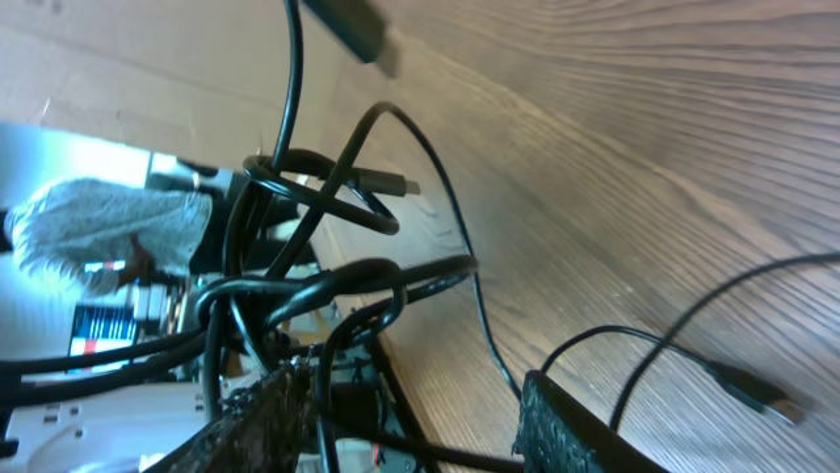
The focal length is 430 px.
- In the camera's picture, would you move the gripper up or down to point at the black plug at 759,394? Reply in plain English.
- Down, in the camera frame.
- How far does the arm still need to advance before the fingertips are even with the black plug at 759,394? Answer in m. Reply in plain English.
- Approximately 0.108 m.
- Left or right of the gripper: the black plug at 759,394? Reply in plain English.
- Right, no doubt.
